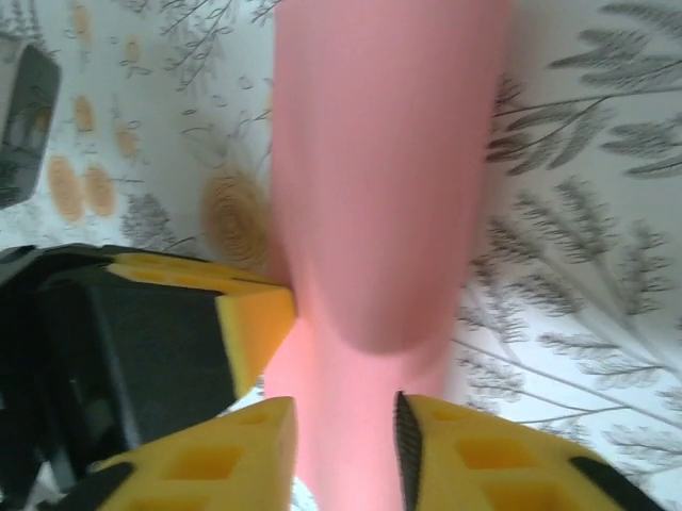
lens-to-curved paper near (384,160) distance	115 mm.
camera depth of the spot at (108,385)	117 mm.
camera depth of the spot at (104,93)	198 mm.
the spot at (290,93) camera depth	137 mm.
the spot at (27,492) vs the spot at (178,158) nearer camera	The spot at (27,492).
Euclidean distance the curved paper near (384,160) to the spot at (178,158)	106 mm.
